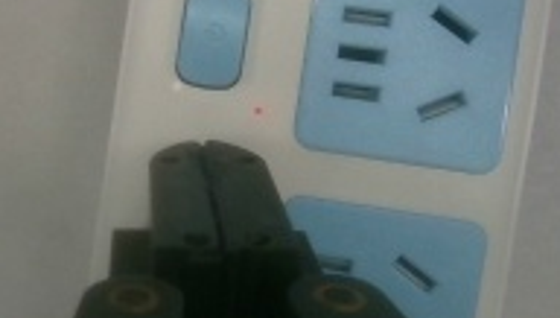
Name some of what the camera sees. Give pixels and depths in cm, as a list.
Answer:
- blue socket panel (409, 62): 11.3 cm
- blue rocker switch (214, 33): 10.9 cm

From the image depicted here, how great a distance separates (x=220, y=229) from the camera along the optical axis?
3.12 inches

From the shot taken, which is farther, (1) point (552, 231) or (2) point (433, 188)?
(1) point (552, 231)

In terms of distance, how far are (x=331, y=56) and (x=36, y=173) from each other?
0.225ft

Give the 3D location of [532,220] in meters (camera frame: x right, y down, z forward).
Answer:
(0.051, 0.013, 0.146)

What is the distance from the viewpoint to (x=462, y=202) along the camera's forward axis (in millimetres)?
114

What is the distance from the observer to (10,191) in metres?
0.133

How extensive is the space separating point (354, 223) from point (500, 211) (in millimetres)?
24

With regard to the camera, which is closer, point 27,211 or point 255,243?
point 255,243

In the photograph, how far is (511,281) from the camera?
14.6cm

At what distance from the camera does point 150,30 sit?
0.108 m

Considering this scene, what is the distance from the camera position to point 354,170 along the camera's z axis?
0.112m

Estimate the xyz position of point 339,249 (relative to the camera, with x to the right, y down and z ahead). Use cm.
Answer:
(0.9, 1.5, 11.2)

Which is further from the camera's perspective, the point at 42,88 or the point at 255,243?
the point at 42,88

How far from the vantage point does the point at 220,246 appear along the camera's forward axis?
0.077m

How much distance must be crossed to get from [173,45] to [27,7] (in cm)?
4.6

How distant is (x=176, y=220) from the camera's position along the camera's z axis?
0.258 feet
